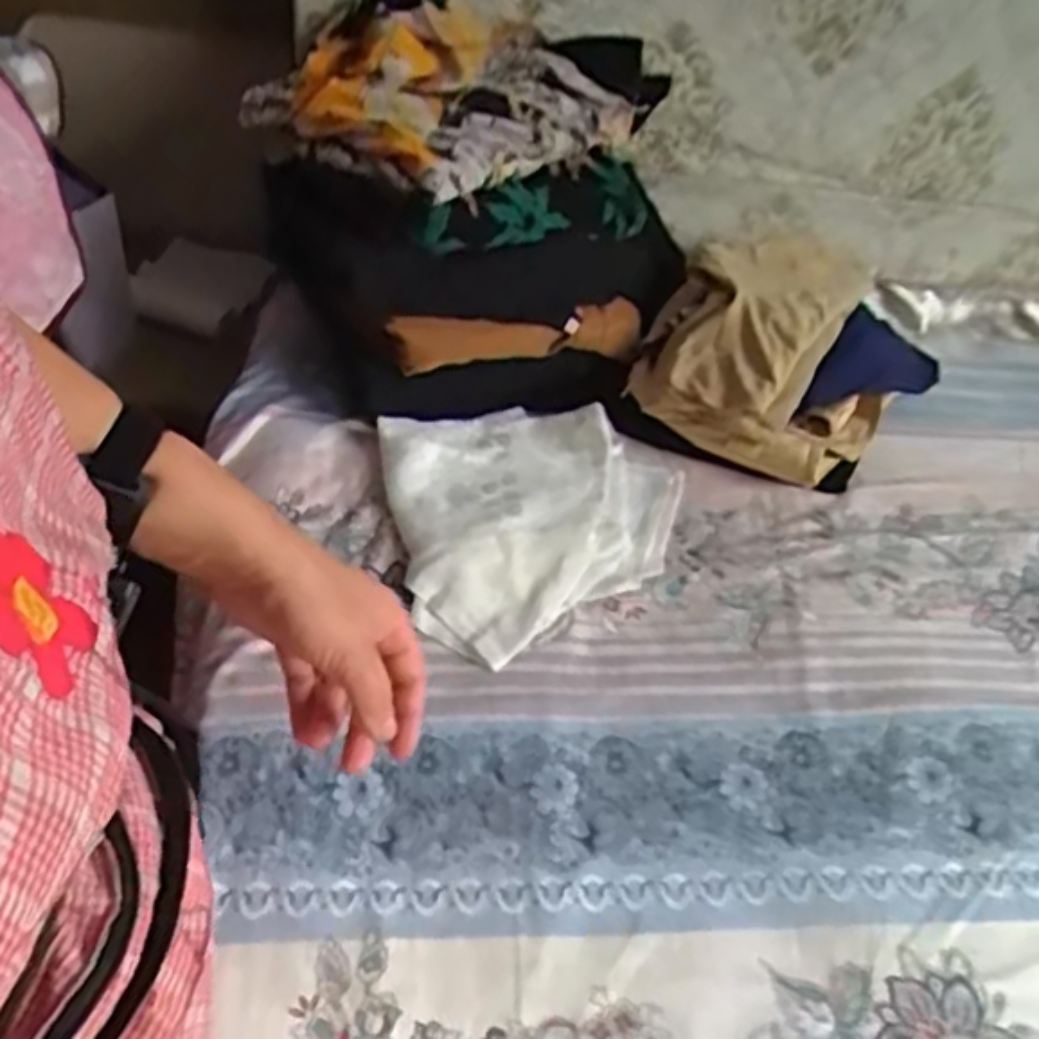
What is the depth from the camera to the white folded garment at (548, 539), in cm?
92.2
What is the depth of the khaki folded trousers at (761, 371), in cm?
102.8
